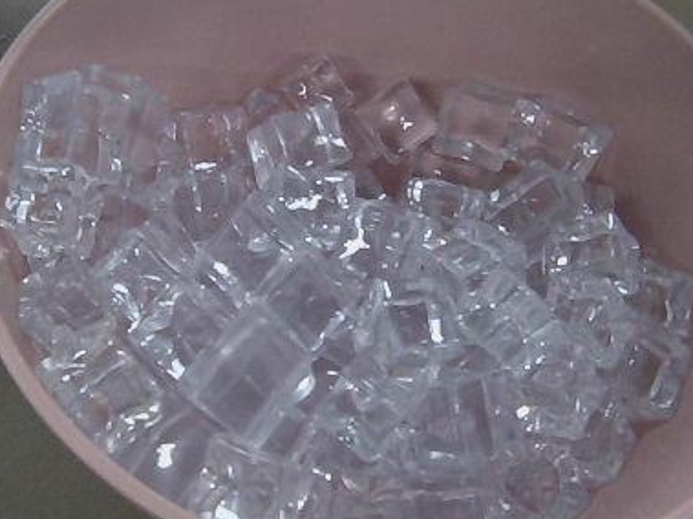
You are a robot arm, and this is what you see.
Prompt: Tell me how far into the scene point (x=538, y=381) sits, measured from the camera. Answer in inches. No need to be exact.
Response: 9

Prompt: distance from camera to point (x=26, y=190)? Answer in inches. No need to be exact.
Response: 8

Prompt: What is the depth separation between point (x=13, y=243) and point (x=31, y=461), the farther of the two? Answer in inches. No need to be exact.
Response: 2

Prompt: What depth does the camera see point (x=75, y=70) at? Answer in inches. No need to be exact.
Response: 9

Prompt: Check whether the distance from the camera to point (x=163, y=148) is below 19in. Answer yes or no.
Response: yes

